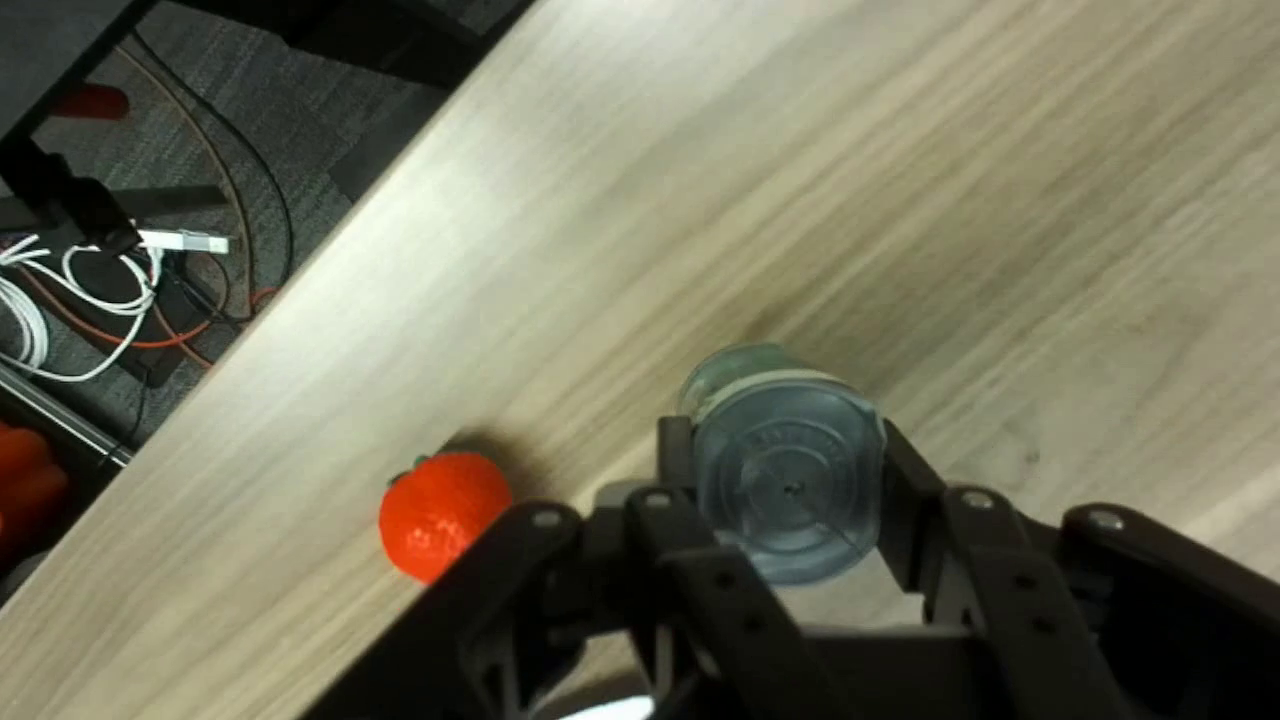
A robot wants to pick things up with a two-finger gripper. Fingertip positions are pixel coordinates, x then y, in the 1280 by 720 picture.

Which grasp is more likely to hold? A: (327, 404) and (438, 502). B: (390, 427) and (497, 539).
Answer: B

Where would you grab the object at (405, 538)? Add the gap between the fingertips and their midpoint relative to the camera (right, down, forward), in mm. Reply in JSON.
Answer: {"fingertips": [[396, 431], [493, 535]], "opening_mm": 49, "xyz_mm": [-68, 41, 252]}

